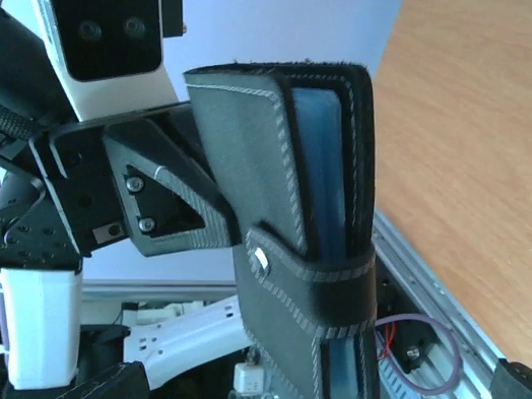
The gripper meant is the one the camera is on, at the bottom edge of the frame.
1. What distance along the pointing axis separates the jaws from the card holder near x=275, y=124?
About 18mm
